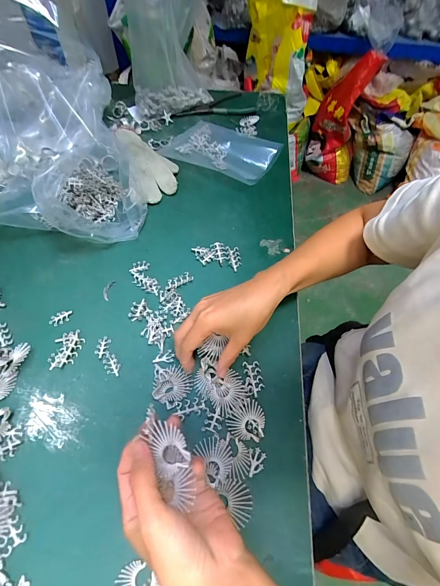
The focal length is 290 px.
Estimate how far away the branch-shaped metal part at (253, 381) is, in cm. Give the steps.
Opposite edges: (252, 363), (257, 397)
True size ≈ 4.1 cm
Apparent size = √((257 − 252)² + (397 − 363)²) = 34 px
Distance from the camera = focal length × true size / apparent size = 290 × 4.1 / 34 = 35.0 cm
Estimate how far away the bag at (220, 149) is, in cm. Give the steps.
Opposite edges: (174, 138), (271, 166)
True size ≈ 19.7 cm
Apparent size = √((271 − 174)² + (166 − 138)²) = 101 px
Distance from the camera = focal length × true size / apparent size = 290 × 19.7 / 101 = 56.6 cm
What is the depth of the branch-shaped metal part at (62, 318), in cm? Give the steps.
Opposite edges: (48, 323), (72, 313)
True size ≈ 3.3 cm
Apparent size = √((72 − 48)² + (323 − 313)²) = 26 px
Distance from the camera = focal length × true size / apparent size = 290 × 3.3 / 26 = 36.8 cm
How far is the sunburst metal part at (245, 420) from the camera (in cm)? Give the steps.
Opposite edges: (245, 398), (245, 441)
True size ≈ 4.6 cm
Apparent size = 441 − 398 = 43 px
Distance from the camera = focal length × true size / apparent size = 290 × 4.6 / 43 = 31.0 cm
